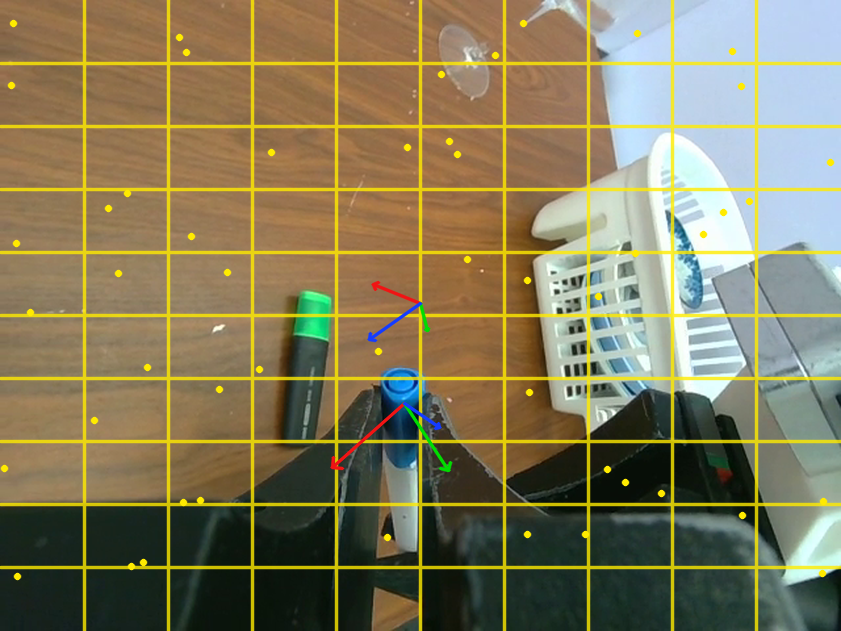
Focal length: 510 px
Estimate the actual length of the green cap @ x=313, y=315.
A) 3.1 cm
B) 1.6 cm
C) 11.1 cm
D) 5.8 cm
A
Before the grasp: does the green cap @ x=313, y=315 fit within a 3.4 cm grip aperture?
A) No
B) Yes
B
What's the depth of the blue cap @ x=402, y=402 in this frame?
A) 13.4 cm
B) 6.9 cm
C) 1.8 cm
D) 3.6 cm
A
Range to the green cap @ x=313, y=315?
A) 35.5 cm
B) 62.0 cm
A
